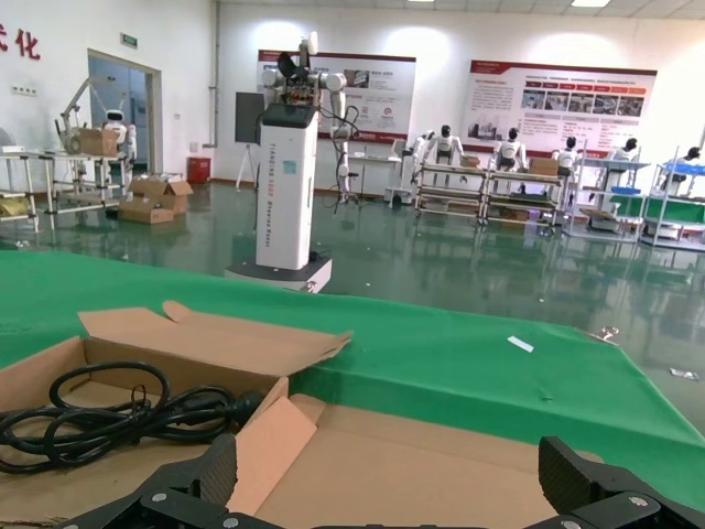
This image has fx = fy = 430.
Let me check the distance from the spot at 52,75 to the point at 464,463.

19.6 feet

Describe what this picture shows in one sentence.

A gripper is over a table with a green cloth and an open cardboard box holding a coiled black cable, in a large room with a shiny green floor, several robots, racks and wall posters.

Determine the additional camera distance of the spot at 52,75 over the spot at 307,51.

7.1 feet

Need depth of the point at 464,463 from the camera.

1.3 feet

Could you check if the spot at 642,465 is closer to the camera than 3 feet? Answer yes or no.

Yes

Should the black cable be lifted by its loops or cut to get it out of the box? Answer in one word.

Lifted

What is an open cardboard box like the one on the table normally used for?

Storing or shipping things

